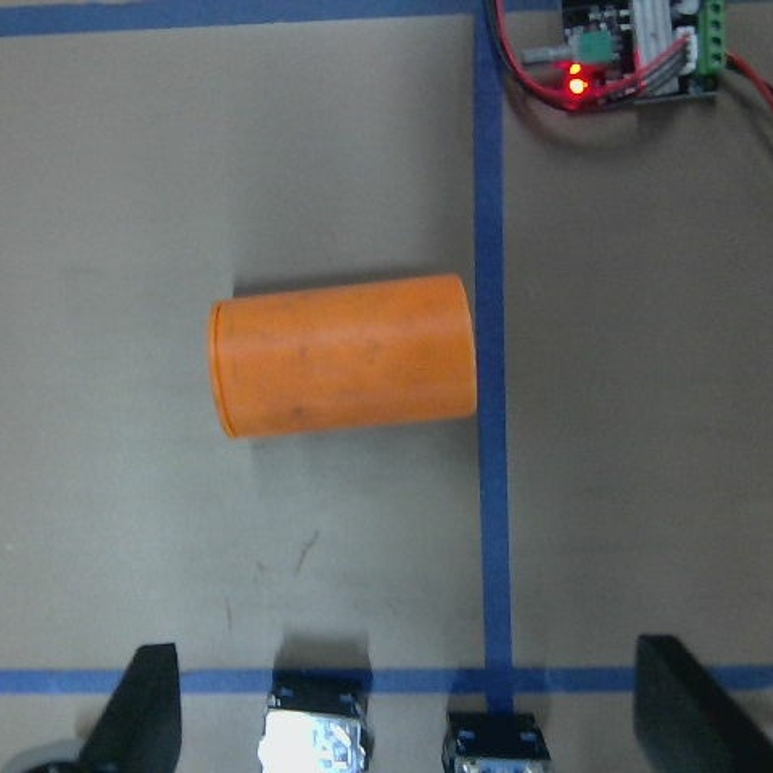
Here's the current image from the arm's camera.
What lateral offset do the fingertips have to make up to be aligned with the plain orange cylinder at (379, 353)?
Left: 2mm.

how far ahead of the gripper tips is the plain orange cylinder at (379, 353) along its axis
69mm.

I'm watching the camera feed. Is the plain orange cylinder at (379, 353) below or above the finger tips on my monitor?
Above.

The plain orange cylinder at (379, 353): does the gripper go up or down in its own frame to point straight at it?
Up.

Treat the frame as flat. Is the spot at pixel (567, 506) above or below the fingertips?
Above.

